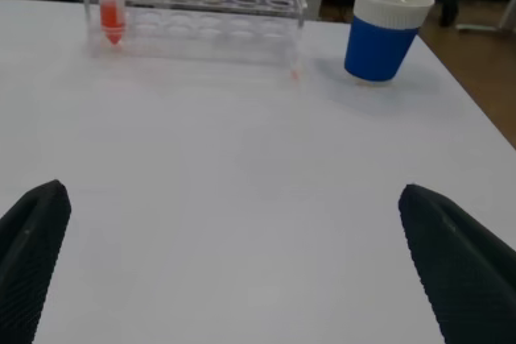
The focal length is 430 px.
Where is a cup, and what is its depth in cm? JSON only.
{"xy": [392, 5], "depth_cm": 41.7}
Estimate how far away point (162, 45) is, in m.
0.533
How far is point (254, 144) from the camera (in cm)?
39.5
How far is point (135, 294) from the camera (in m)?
0.270
